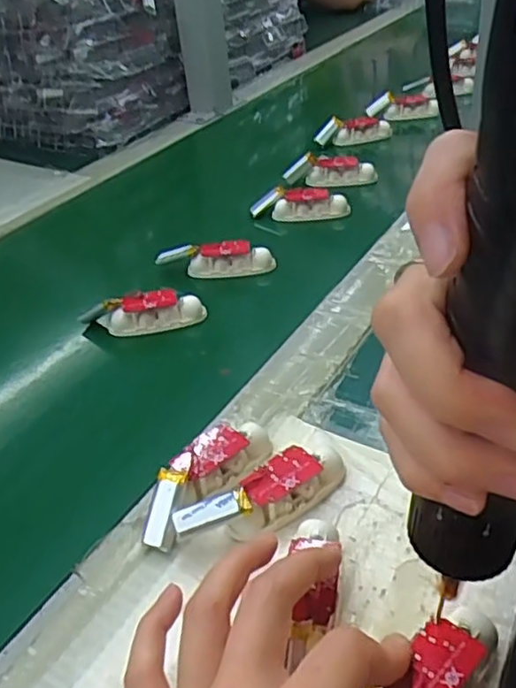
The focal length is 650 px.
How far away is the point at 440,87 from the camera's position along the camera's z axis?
25.5cm

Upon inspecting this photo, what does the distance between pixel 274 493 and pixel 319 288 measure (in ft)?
1.108

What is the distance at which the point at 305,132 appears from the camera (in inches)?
43.61

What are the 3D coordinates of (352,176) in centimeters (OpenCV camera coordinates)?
(9.0, -16.0, 61.7)

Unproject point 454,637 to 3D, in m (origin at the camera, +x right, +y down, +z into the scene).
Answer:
(0.070, 0.104, 0.234)

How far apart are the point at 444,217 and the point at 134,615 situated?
20.4cm

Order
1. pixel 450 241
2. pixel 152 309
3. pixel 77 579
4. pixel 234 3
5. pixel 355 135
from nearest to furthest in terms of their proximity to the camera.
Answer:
pixel 450 241 → pixel 77 579 → pixel 152 309 → pixel 355 135 → pixel 234 3

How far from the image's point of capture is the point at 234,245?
48.8 cm

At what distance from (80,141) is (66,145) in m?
0.020

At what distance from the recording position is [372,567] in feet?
0.909

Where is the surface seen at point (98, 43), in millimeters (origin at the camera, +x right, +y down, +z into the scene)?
(-169, -320, 680)

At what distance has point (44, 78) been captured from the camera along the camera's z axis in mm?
707

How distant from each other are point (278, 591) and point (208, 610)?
0.023 m

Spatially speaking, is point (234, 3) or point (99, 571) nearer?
point (99, 571)

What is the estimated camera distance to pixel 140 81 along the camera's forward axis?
0.758m

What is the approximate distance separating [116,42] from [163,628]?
65.0 cm

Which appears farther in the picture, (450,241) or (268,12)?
(268,12)

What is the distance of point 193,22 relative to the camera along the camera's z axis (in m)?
0.777

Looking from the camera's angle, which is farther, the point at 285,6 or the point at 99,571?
the point at 285,6

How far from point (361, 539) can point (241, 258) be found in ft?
0.850

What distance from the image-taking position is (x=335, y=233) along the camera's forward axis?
0.581m

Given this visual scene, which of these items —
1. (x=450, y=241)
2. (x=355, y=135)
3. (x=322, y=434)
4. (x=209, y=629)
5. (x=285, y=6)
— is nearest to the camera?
(x=450, y=241)

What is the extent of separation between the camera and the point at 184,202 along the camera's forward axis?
2.882ft
